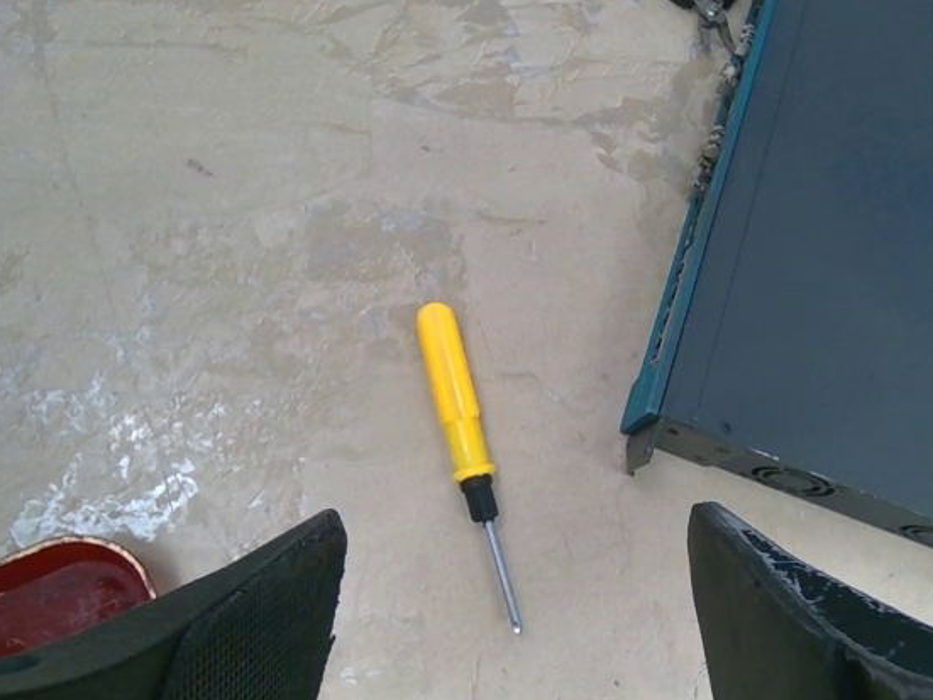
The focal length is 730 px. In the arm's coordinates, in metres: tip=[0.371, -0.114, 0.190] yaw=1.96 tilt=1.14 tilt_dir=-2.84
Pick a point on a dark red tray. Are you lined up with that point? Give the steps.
Dark red tray: at (61, 585)
Where the gripper would land, going straight down: (456, 573)
Offset right in the picture ≈ -0.151 m
Offset up in the picture ≈ -0.008 m
Picture right, in the arm's axes = (cos(yaw), sin(yaw)) = (cos(1.96), sin(1.96)) = (-0.379, 0.925)
Picture up, in the arm's axes = (-sin(yaw), cos(yaw)) = (-0.925, -0.379)
Move = offset right × picture right + offset up × picture up = -0.151 × (-0.379, 0.925) + (-0.008) × (-0.925, -0.379) = (0.065, -0.137) m
Target = tip + move = (0.371, -0.114) + (0.065, -0.137) = (0.436, -0.251) m
Length of the move = √(0.065² + (-0.137)²) = 0.152 m
Lined up (within 0.02 m)? 0.152 ≥ 0.02, so no
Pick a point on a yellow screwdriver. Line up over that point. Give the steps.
Yellow screwdriver: at (441, 343)
Where the gripper would land, going straight down: (456, 573)
Offset right in the picture ≈ -0.013 m
Offset up in the picture ≈ 0.097 m
Picture right, in the arm's axes = (cos(yaw), sin(yaw)) = (cos(1.96), sin(1.96)) = (-0.379, 0.925)
Picture up, in the arm's axes = (-sin(yaw), cos(yaw)) = (-0.925, -0.379)
Move = offset right × picture right + offset up × picture up = -0.013 × (-0.379, 0.925) + 0.097 × (-0.925, -0.379) = (-0.085, -0.049) m
Target = tip + move = (0.371, -0.114) + (-0.085, -0.049) = (0.286, -0.163) m
Length of the move = √((-0.085)² + (-0.049)²) = 0.098 m
Lined up already (within 0.02 m)? 0.098 ≥ 0.02, so no
